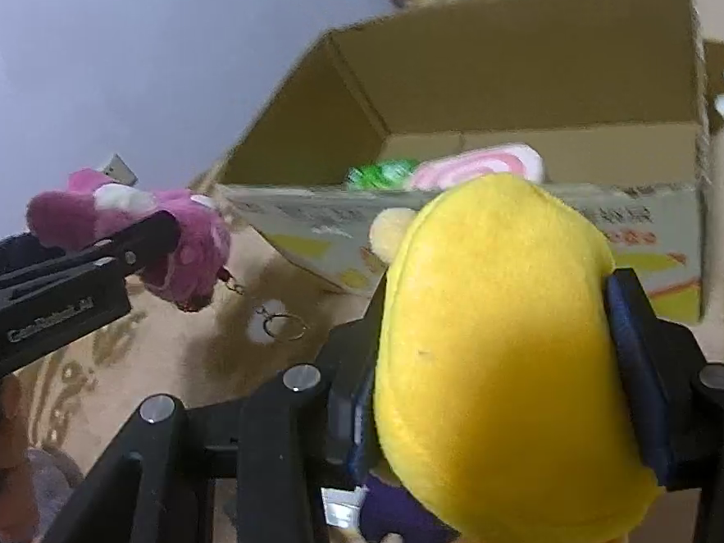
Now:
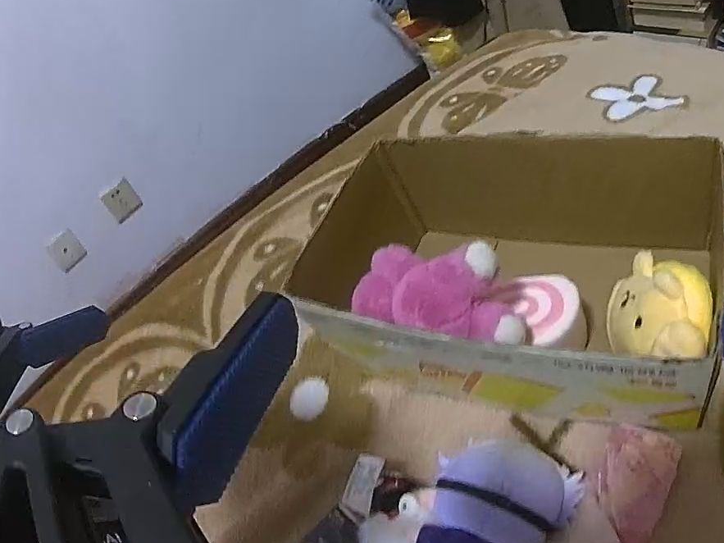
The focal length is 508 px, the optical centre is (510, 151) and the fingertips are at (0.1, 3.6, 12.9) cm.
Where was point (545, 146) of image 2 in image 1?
[495, 6]
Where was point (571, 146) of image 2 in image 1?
[522, 2]
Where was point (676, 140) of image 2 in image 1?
out of view
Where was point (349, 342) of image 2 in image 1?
[291, 238]
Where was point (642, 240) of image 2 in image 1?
[622, 114]
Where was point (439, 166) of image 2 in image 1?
[388, 49]
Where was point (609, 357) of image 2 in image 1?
[563, 190]
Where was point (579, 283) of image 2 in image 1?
[545, 155]
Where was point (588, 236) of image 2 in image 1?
[561, 117]
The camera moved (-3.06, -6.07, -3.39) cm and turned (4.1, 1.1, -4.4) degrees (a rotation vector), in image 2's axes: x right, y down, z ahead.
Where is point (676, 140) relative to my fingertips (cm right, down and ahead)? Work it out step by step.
Match in image 1: out of view, so can't triangulate
Depth by eye ≈ 29.0 cm
Right of the camera ≈ 9.8 cm
Down from the camera ≈ -0.6 cm
Offset = (right, down, depth) - fingertips = (9.8, -0.6, 29.0) - (0.1, 3.6, 12.9) = (9.7, -4.2, 16.1) cm
Is that point where the fingertips would close? no
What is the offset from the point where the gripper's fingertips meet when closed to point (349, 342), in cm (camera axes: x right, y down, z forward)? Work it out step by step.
Match in image 1: (291, 238)
Lens distortion: too large to triangulate
Depth by eye ≈ 28.2 cm
Right of the camera ≈ -9.8 cm
Down from the camera ≈ 11.6 cm
Offset = (right, down, depth) - fingertips = (-9.8, 11.6, 28.2) - (0.1, 3.6, 12.9) = (-9.9, 8.0, 15.3) cm
Is that point where the fingertips would close? no
